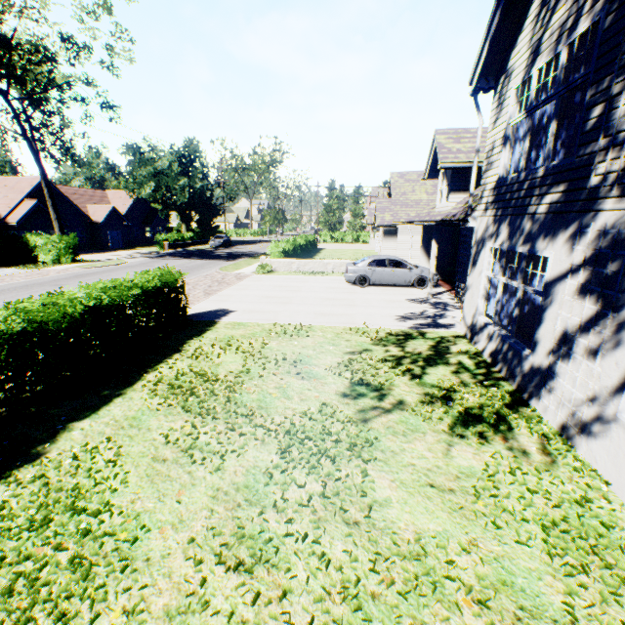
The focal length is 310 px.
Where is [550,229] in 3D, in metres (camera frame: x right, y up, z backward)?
(4.26, 1.48, -5.59)

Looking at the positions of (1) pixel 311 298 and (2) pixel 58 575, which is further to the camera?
(1) pixel 311 298

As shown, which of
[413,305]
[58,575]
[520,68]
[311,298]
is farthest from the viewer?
[311,298]

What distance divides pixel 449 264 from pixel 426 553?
1796 centimetres

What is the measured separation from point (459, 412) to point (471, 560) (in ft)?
9.07

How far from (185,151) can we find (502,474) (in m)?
51.1

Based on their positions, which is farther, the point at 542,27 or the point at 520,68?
the point at 520,68

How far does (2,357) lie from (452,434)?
24.8 ft

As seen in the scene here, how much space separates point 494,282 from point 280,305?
7839 millimetres

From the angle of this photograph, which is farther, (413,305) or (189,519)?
(413,305)

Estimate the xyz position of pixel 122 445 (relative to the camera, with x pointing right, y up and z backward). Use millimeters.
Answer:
(-2925, -2053, -4812)

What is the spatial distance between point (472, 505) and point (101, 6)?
3098 cm

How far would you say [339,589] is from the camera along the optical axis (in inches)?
117

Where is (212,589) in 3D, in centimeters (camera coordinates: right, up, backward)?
(-95, -263, -297)

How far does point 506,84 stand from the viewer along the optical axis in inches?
296

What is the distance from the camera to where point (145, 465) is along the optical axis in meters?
4.48

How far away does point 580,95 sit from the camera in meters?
5.42

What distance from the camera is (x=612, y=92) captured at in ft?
14.2

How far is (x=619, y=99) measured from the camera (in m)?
4.18

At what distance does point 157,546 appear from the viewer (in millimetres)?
3357

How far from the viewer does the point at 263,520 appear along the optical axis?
365 centimetres

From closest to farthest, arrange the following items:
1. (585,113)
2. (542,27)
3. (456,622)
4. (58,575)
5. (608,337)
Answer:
(456,622)
(58,575)
(608,337)
(585,113)
(542,27)

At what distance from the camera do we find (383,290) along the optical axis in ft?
52.5
